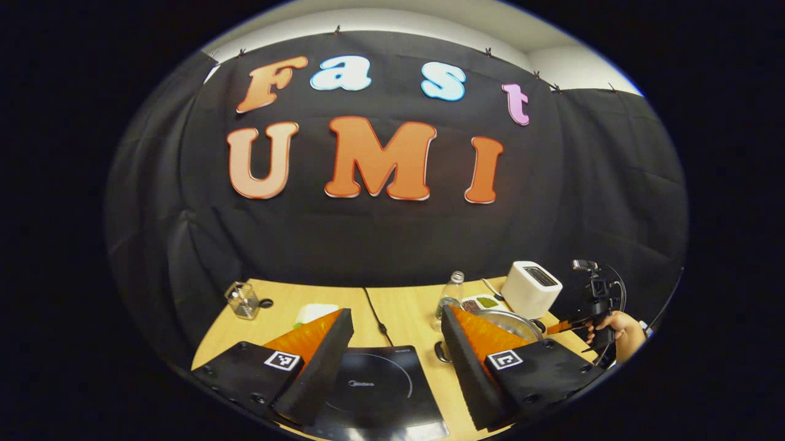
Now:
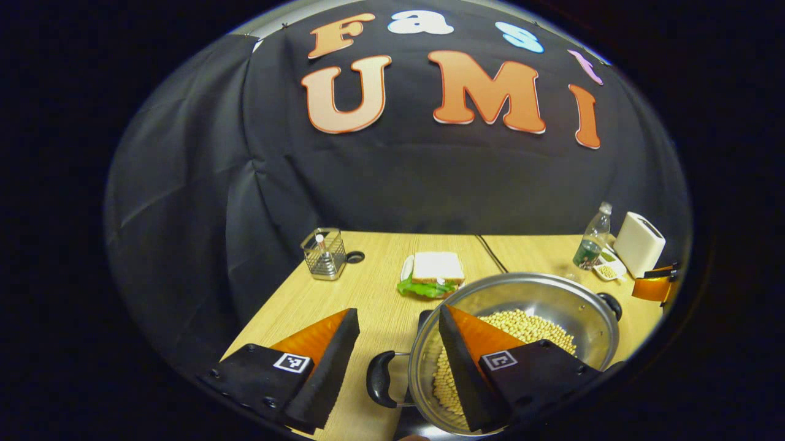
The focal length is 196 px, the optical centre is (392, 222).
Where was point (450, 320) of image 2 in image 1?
on the gripper
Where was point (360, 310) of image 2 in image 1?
hidden
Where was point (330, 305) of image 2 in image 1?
hidden
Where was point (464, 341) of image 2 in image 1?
on the gripper
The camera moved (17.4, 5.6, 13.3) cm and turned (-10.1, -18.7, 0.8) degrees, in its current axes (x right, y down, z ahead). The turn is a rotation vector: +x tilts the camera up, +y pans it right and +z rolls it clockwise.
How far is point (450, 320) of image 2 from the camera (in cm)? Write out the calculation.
In image 1: it moves with the camera, so can't triangulate
Estimated depth ≈ 11.7 cm
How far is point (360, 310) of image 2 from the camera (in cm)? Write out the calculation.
In image 1: hidden, so can't triangulate
Estimated depth ≈ 37.0 cm
